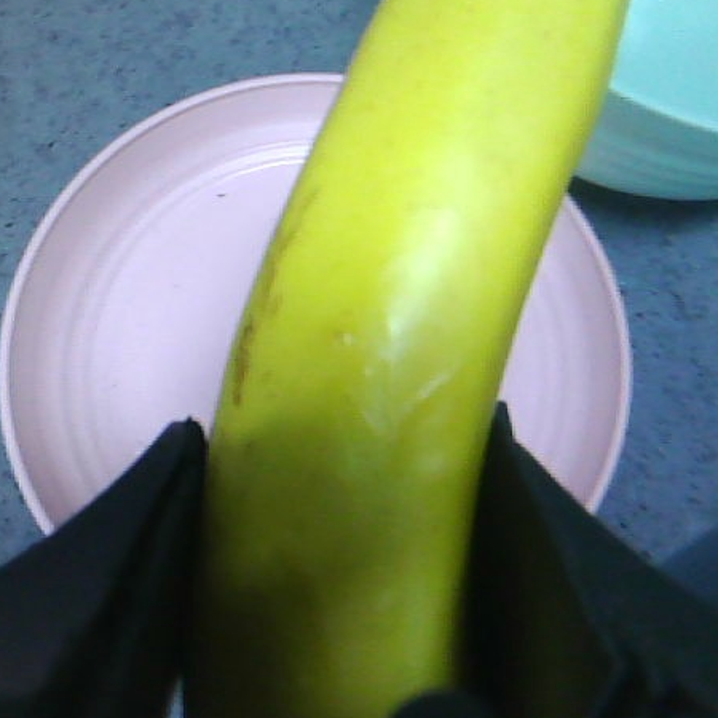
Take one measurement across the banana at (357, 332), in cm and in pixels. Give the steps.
True size: about 3.6 cm
Endpoints: (248, 305), (502, 368)
Size in pixels = sqrt((502 - 248)^2 + (368 - 305)^2) = 262 px
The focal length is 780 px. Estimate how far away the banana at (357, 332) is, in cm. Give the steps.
Distance from the camera = focal length * true size / size in pixels = 780 * 3.6 / 262 = 10.7 cm
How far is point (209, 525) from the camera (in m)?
0.11
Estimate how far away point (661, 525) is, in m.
0.26
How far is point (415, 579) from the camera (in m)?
0.10
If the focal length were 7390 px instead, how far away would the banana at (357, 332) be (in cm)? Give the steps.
Distance from the camera = focal length * true size / size in pixels = 7390 * 3.6 / 262 = 101.5 cm
